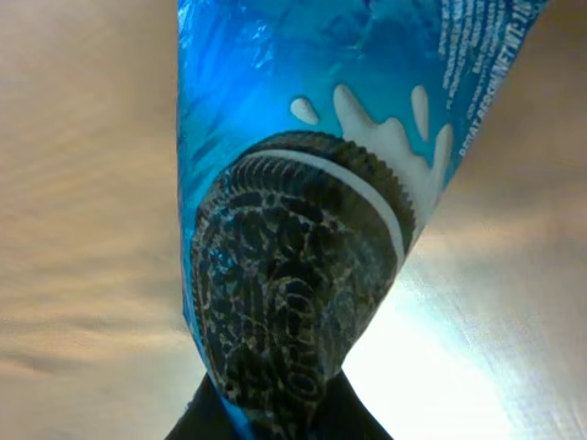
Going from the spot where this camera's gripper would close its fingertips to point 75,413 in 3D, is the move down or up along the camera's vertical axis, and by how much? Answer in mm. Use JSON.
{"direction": "down", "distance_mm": 58}

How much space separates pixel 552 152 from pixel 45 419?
0.24 m

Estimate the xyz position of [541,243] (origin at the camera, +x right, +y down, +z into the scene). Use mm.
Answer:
(84, 8, 141)

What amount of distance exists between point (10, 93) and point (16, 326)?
0.11m

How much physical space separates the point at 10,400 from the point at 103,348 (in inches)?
2.54

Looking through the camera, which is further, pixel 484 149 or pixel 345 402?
pixel 484 149

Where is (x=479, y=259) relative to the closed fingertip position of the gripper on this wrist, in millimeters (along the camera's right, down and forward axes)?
(73, -20, 50)

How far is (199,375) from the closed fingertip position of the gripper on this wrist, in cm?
8.7

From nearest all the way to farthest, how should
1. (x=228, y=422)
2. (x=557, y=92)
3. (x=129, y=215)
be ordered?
(x=228, y=422) → (x=557, y=92) → (x=129, y=215)

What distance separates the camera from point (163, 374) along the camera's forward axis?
0.559ft

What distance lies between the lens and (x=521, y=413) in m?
0.15

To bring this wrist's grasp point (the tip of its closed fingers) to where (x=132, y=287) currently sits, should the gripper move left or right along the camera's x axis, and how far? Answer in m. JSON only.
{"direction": "left", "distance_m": 0.062}

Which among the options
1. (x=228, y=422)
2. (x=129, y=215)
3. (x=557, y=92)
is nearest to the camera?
(x=228, y=422)

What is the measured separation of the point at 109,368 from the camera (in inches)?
6.85

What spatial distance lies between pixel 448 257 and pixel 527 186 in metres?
0.04

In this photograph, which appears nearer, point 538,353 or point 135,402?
point 538,353

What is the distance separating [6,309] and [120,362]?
62 mm

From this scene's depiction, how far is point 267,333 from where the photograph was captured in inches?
2.42

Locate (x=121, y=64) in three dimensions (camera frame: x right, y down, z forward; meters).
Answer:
(-0.068, -0.061, 0.151)

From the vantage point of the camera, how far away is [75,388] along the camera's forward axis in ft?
0.59

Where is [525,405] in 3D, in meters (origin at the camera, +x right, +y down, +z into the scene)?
(0.084, 0.067, 0.150)

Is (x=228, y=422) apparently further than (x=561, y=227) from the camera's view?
No

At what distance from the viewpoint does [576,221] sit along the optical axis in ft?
0.46

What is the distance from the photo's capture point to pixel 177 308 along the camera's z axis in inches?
6.46

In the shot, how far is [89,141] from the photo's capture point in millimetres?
158

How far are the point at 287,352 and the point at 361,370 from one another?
108mm

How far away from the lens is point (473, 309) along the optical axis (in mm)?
147
